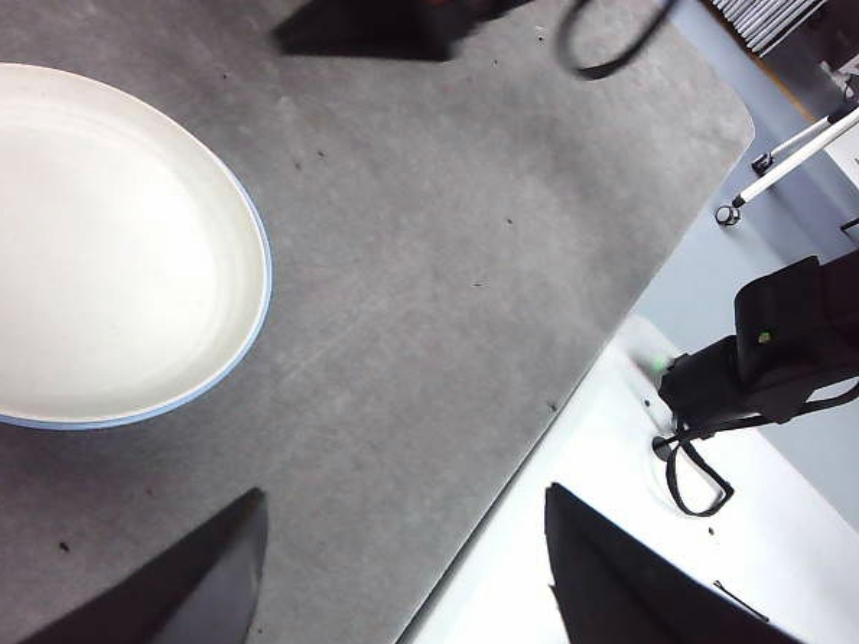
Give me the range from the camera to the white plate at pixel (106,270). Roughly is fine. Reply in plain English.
The depth of the white plate is 32 cm.
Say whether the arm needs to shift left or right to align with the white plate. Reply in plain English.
The white plate lies to the gripper's left.
